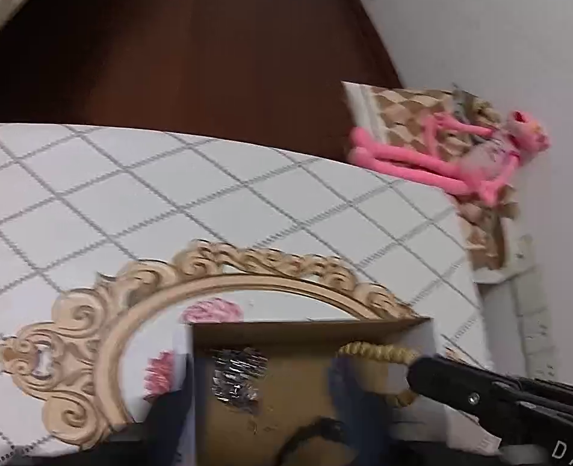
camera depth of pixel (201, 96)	96.2 cm
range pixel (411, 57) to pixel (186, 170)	115.0 cm
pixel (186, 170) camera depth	31.6 cm
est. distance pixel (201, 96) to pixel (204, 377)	88.8 cm
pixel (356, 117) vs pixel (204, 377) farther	pixel (356, 117)
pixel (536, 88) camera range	67.7 cm
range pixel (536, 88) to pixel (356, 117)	45.9 cm
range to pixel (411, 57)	115.7 cm
